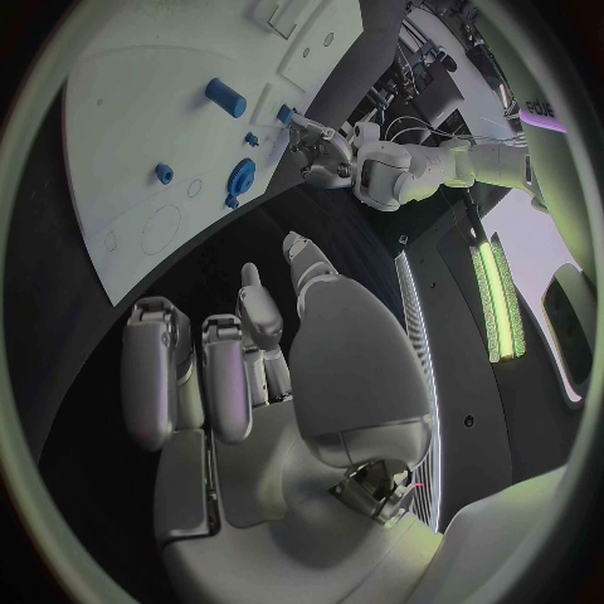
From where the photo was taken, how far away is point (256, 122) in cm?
18.0

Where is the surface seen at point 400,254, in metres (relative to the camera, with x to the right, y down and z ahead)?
(2.238, -0.809, 3.220)

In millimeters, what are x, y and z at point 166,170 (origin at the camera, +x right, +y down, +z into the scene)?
(-112, -90, 103)

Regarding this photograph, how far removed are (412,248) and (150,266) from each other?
407.3 centimetres

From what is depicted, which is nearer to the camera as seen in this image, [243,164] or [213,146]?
[213,146]

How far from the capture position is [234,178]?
234 millimetres

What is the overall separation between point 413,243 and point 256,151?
4.003m

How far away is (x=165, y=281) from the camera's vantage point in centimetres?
25.6

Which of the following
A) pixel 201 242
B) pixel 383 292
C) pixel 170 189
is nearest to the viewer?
pixel 170 189

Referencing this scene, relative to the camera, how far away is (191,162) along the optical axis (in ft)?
0.479

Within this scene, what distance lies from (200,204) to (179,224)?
0.041 m

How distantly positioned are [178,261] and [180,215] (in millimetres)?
108

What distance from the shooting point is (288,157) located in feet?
1.326

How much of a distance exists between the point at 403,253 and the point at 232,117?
3917 millimetres

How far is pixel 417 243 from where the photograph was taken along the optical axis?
3.067 m

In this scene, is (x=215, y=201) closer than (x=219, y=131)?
No

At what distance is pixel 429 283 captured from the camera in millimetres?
2378

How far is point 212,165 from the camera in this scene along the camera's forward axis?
0.587 feet

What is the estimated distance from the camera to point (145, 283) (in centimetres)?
20.1

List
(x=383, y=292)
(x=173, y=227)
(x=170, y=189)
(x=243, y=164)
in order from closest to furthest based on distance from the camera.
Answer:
(x=170, y=189)
(x=173, y=227)
(x=243, y=164)
(x=383, y=292)

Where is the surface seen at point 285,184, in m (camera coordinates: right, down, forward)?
(-0.046, -0.341, 0.560)

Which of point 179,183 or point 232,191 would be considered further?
point 232,191

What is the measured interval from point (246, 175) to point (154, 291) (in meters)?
0.226
